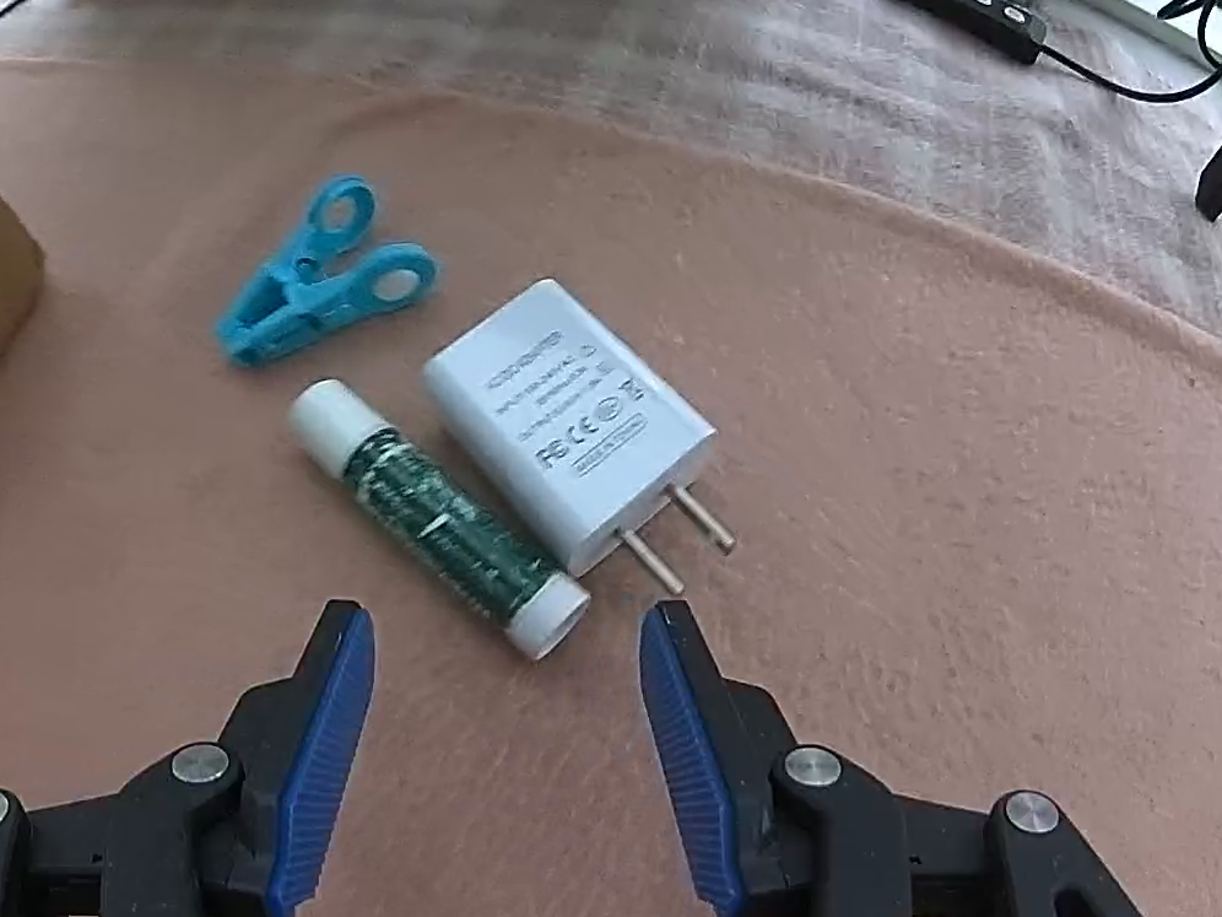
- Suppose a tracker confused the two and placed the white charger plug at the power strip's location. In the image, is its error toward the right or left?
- right
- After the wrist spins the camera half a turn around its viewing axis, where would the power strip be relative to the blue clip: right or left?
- left
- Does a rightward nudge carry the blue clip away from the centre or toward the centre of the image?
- toward the centre
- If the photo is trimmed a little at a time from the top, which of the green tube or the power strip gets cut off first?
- the power strip
